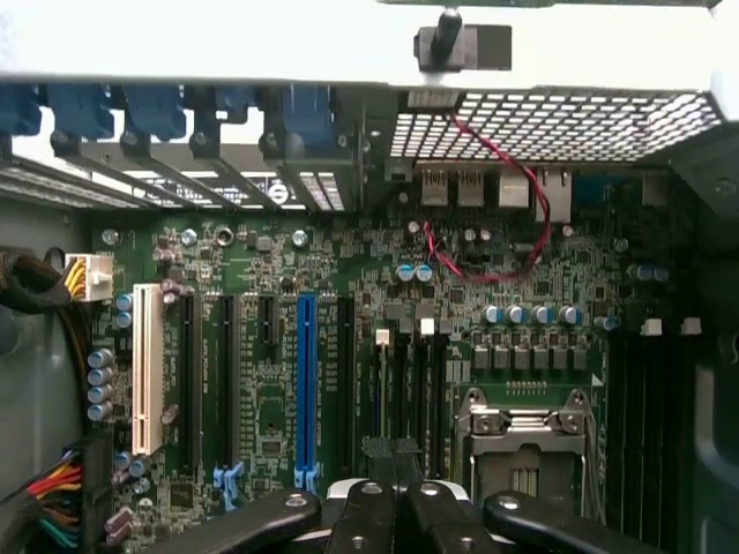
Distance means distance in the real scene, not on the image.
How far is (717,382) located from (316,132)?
0.793 feet

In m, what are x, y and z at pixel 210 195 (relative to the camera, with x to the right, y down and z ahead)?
(-0.068, -0.038, 0.196)

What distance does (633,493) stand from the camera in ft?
0.788

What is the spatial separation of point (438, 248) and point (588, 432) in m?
0.125

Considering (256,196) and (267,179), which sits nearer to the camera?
(267,179)

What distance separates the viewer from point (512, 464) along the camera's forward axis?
0.787 feet

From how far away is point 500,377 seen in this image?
0.795 ft

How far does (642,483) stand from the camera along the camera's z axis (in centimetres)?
24.0

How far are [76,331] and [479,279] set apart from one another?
0.211 metres

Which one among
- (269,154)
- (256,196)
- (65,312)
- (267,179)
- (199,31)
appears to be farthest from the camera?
(65,312)

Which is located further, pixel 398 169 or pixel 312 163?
pixel 398 169

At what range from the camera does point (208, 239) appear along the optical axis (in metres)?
0.241

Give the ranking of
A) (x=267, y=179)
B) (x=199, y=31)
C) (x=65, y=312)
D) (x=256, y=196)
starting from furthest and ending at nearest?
(x=65, y=312) → (x=256, y=196) → (x=267, y=179) → (x=199, y=31)

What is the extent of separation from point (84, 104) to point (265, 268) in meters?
0.131

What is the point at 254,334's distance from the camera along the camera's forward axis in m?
0.241

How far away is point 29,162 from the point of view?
0.460 ft

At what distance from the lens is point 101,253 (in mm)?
240

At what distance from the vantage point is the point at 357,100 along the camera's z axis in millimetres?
131

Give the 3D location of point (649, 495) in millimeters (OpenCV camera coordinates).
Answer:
(150, 114, 240)

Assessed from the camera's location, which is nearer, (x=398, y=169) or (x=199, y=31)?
(x=199, y=31)

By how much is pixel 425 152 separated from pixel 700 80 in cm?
11.8

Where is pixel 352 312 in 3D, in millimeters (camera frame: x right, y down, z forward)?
(-8, 15, 233)

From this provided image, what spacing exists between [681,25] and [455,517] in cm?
10.7
